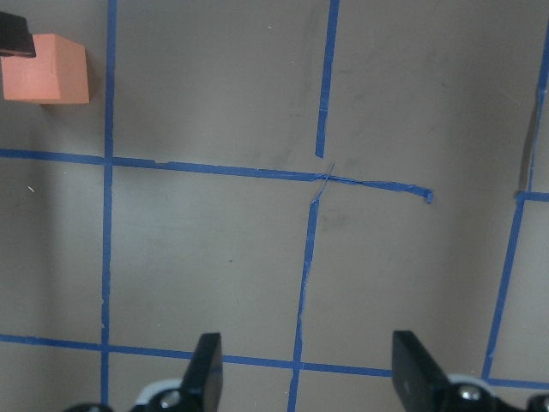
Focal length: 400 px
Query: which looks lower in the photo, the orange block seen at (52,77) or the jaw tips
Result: the jaw tips
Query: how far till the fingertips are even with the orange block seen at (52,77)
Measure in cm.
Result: 25.1cm
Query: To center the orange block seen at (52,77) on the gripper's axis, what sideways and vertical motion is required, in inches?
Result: left 9.3in, up 6.4in
